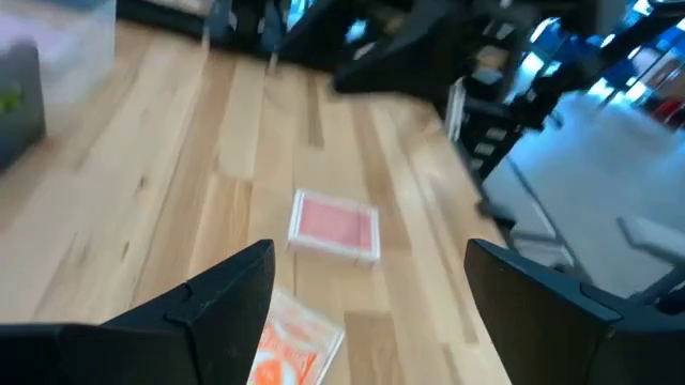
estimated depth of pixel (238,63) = 0.540 meters
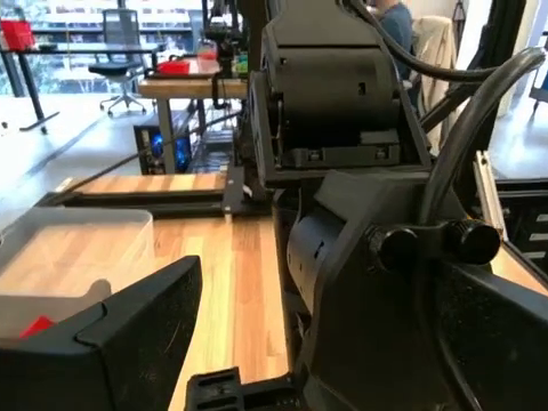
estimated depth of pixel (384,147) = 0.164 meters
